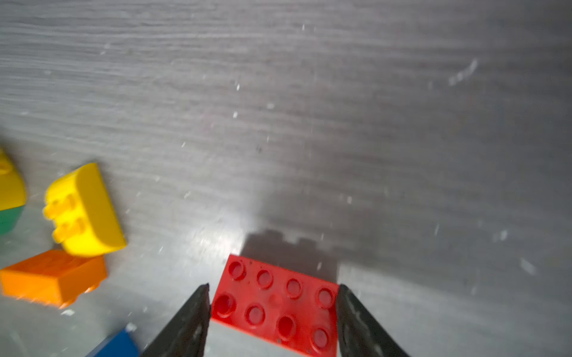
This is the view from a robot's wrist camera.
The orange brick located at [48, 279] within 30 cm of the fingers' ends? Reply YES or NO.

YES

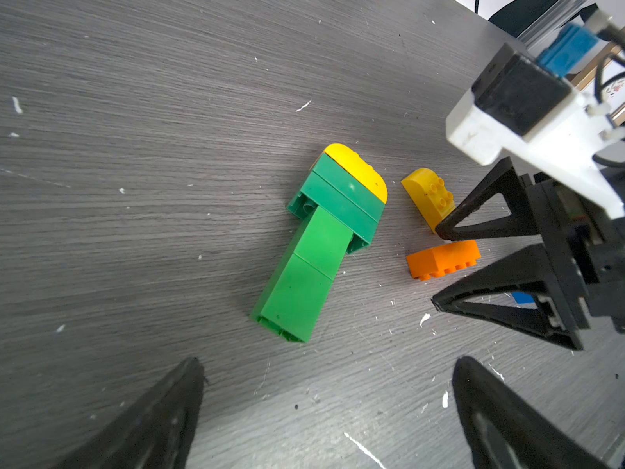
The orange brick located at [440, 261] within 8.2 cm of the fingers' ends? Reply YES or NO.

NO

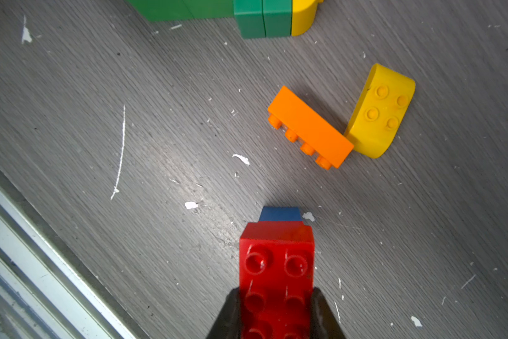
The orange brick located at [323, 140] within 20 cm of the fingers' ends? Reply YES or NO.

YES

